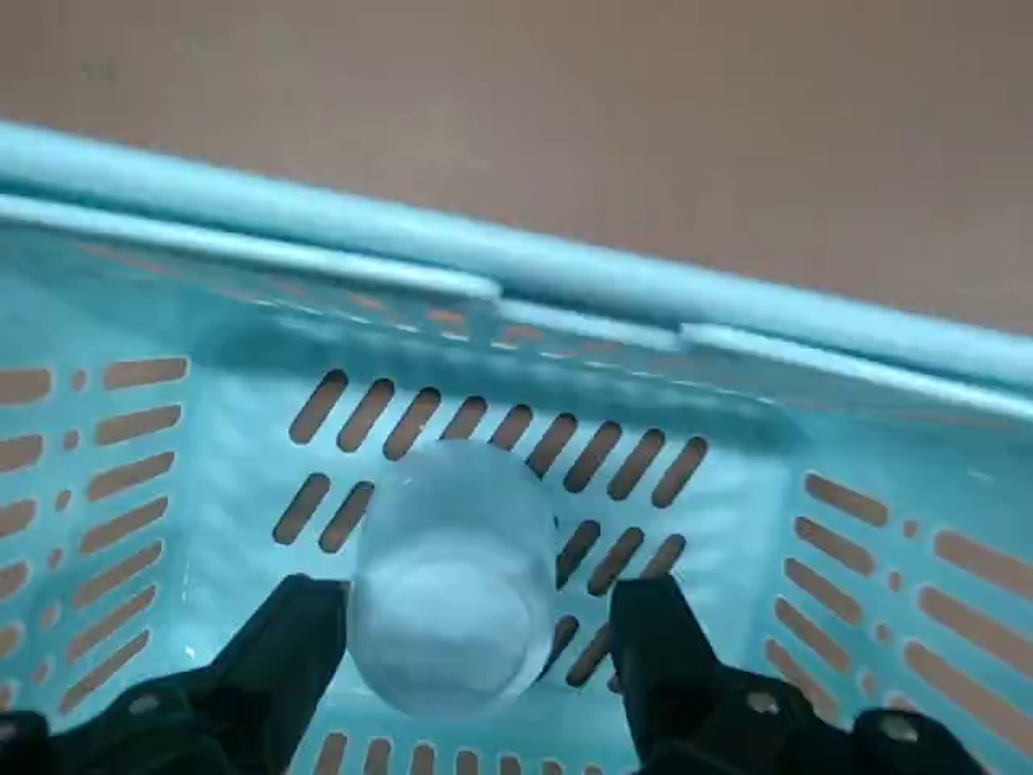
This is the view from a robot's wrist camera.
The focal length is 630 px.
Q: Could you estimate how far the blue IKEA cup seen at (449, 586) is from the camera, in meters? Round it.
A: Depth: 0.16 meters.
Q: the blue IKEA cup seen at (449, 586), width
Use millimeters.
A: Around 54 millimeters across.
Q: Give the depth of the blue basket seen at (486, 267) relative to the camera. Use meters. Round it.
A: Estimated at 0.09 meters.
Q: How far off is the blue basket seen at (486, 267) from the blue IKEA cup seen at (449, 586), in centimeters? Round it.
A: About 9 centimeters apart.
